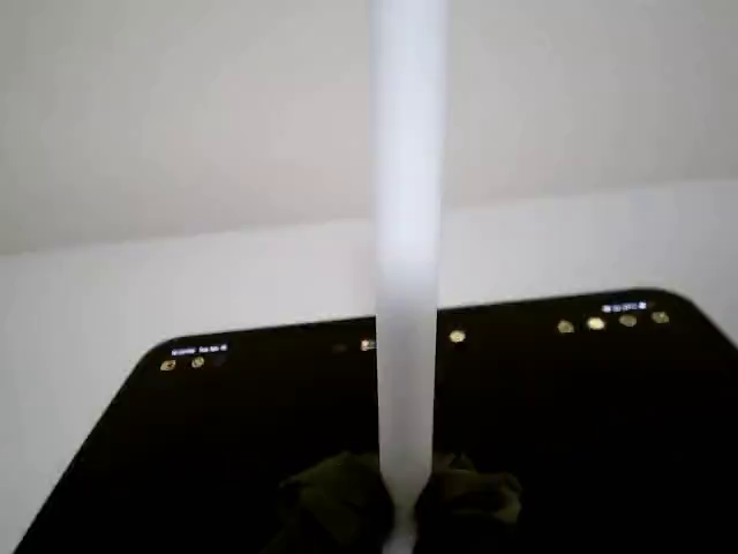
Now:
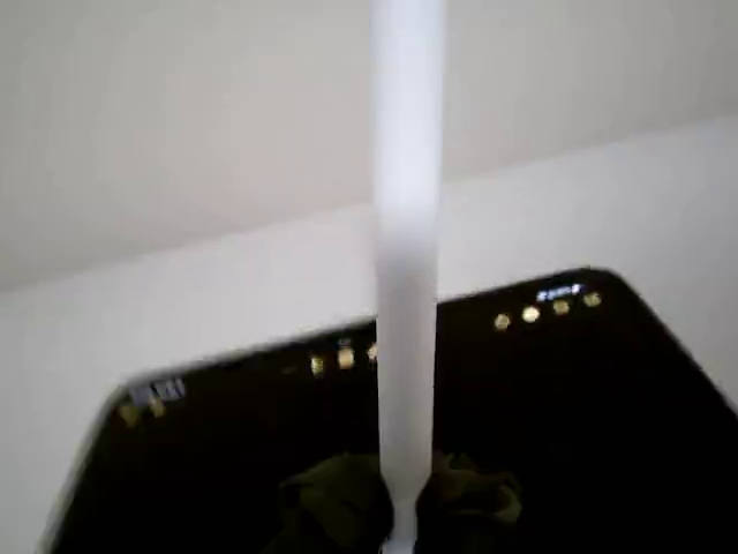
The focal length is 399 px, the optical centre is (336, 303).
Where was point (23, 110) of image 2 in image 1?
[99, 81]
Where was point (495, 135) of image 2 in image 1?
[555, 157]
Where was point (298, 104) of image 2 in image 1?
[363, 105]
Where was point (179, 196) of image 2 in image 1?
[233, 183]
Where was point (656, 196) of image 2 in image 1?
[721, 230]
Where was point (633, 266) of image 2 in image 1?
[701, 290]
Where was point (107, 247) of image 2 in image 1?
[155, 225]
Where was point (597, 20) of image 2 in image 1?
out of view
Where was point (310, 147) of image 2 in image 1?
[369, 148]
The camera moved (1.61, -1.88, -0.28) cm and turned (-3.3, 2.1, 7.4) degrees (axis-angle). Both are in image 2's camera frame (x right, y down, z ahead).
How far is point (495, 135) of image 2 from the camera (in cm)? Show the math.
In image 1: (555, 157)
Lens distortion: small
With the camera's turn undone = (555, 157) rotated by (3.3, -2.1, -7.4) degrees = (519, 107)
Parallax in y = 107 - 135 = -28 px
Pixels from centre = 107 - 303 = -196 px
Depth = (focal length * move down - pixels from centre * move ahead) / parallax = (399 * (-1.88) - (-196) * (-0.28)) / (-28) = (-750.12 - 54.88) / (-28) = -805 / (-28) = 28.8 cm
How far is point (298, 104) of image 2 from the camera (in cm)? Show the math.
In image 1: (363, 105)
Lens distortion: small
With the camera's turn undone = (363, 105) rotated by (3.3, -2.1, -7.4) degrees = (321, 75)
Parallax in y = 75 - 104 = -29 px
Pixels from centre = 75 - 303 = -228 px
Depth = (focal length * move down - pixels from centre * move ahead) / parallax = (399 * (-1.88) - (-228) * (-0.28)) / (-29) = (-750.12 - 63.84) / (-29) = -813.96 / (-29) = 28.1 cm
